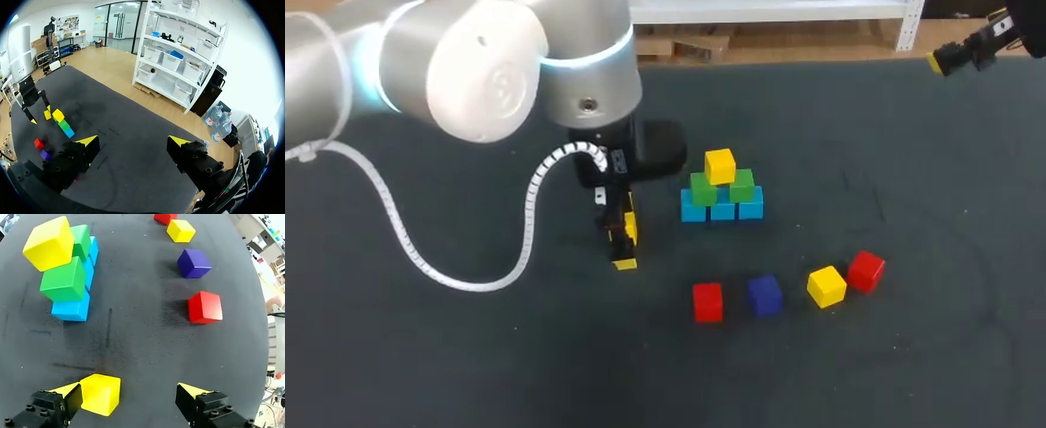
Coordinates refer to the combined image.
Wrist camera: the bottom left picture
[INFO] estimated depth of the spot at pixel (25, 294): 12.7 cm
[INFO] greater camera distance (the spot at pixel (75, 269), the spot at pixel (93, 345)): the spot at pixel (93, 345)
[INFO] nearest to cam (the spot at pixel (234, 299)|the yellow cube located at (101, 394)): the yellow cube located at (101, 394)
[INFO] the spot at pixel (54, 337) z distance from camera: 12.4 cm
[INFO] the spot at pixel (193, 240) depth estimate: 19.2 cm
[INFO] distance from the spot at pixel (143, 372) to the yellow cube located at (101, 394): 5.4 cm
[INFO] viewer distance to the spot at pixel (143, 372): 13.3 cm
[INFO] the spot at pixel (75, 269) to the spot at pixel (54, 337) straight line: 8.6 cm
